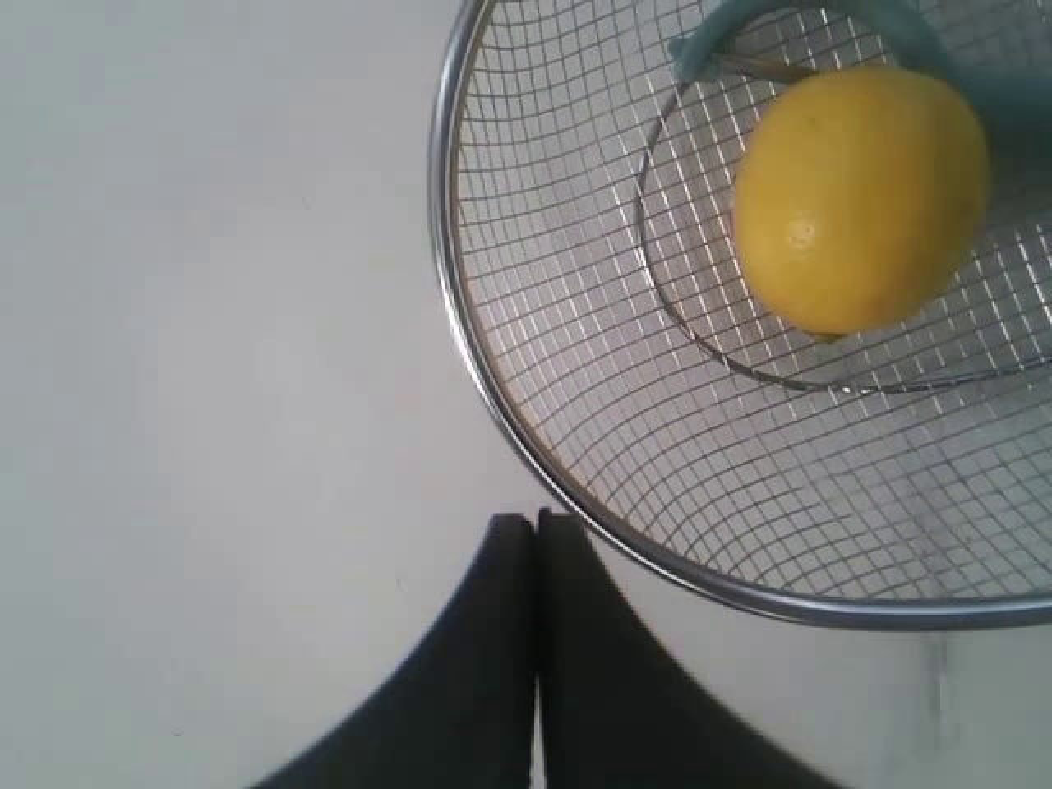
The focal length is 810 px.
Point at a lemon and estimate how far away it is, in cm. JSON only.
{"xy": [863, 181], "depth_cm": 17.2}
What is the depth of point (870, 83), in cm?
17.8
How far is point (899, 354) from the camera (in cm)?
23.4
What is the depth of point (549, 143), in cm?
23.7
